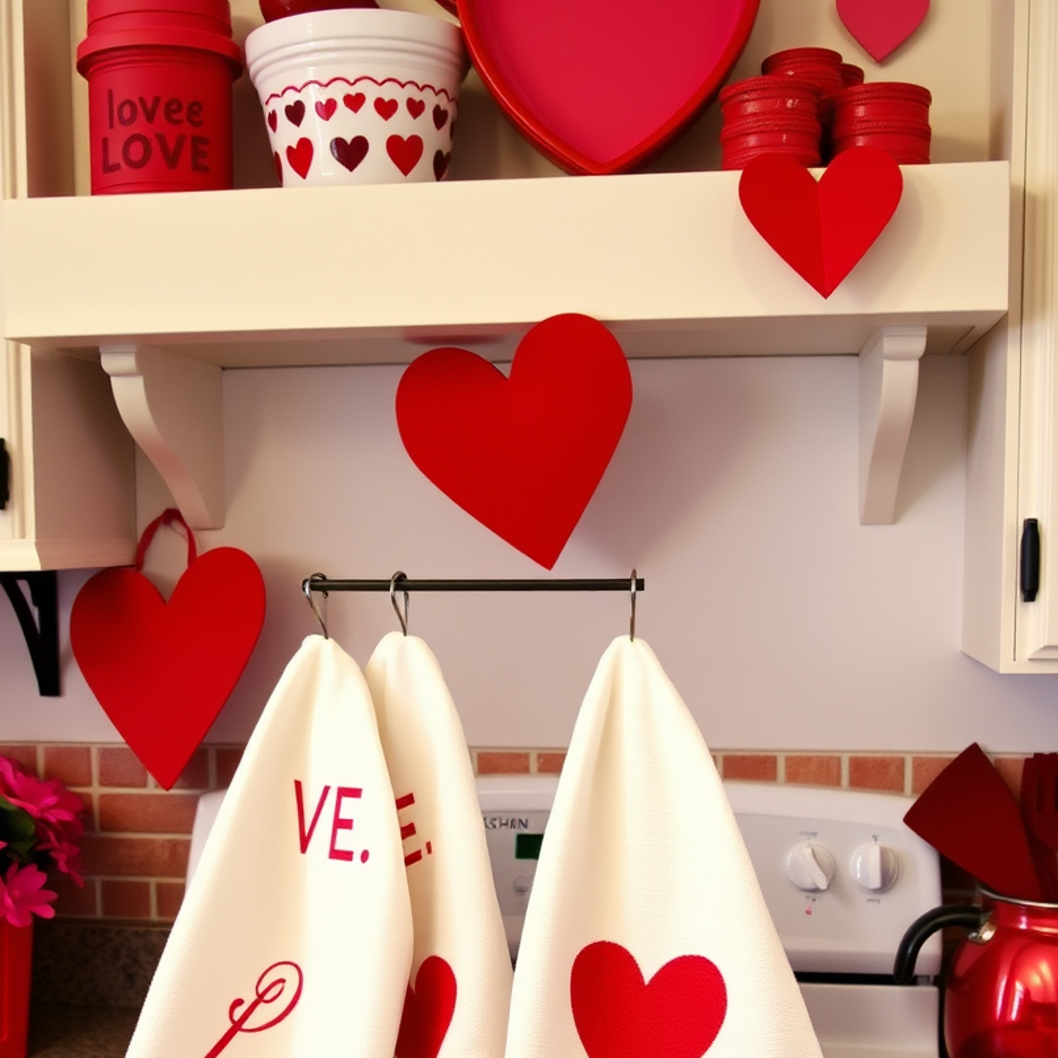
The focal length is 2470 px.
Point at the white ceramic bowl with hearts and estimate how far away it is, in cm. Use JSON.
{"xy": [359, 95], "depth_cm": 192.7}
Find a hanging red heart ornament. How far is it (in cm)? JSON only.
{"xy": [168, 647], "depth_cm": 218.0}
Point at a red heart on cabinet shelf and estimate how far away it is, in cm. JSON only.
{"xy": [608, 19], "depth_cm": 194.8}
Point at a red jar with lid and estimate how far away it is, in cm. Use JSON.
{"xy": [159, 83], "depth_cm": 196.6}
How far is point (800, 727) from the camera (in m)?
2.175
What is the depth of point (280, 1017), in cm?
172.2
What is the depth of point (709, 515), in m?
2.155
